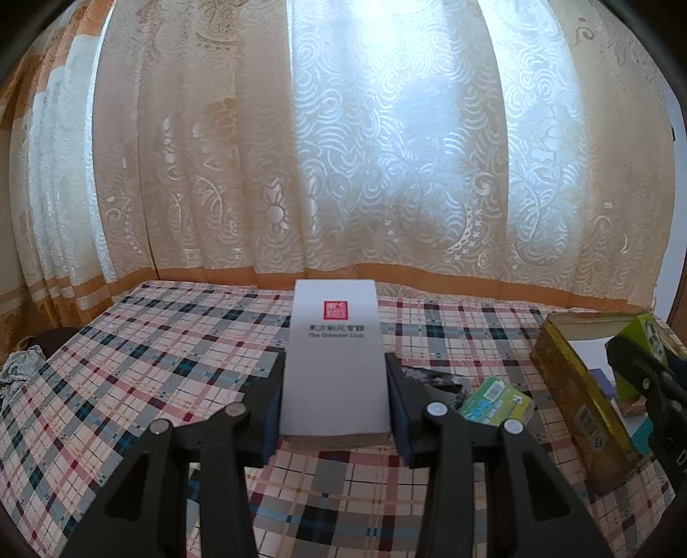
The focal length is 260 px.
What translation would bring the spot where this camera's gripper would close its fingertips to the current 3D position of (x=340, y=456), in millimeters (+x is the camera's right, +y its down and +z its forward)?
(3, 77, 26)

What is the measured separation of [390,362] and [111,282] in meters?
0.582

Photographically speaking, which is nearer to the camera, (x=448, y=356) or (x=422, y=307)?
(x=448, y=356)

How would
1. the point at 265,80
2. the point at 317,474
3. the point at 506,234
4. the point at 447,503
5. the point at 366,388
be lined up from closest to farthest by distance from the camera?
the point at 447,503
the point at 366,388
the point at 317,474
the point at 265,80
the point at 506,234

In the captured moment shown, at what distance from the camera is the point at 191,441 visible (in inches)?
2.47

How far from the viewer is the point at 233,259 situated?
38.2 cm

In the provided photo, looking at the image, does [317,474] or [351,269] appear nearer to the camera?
[317,474]

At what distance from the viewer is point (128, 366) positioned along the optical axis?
0.724 feet

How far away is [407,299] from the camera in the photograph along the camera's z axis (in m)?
0.347

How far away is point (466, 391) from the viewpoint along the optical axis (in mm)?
173

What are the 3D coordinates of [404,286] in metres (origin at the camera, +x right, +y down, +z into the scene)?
(0.097, -0.011, 0.368)

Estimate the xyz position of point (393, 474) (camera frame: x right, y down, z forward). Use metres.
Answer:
(0.038, 0.119, 0.141)

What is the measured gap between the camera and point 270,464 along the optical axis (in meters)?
0.148

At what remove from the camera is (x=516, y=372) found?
0.699 feet

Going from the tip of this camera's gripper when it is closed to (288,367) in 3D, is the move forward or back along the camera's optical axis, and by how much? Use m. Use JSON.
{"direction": "back", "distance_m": 0.032}

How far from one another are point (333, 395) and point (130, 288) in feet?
1.778

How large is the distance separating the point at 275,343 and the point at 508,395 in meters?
0.229

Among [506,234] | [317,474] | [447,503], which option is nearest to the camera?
[447,503]

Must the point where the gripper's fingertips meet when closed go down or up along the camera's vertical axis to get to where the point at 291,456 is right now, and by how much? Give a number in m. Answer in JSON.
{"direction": "down", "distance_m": 0.077}

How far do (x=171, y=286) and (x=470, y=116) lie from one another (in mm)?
520

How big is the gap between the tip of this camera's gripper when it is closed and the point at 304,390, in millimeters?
39

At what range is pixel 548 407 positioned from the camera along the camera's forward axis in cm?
16.6

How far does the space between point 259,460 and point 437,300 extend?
32.6cm

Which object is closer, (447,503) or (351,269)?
(447,503)

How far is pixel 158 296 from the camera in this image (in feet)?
1.225

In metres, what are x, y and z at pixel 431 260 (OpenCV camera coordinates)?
(0.130, -0.046, 0.339)

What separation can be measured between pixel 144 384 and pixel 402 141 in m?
0.410
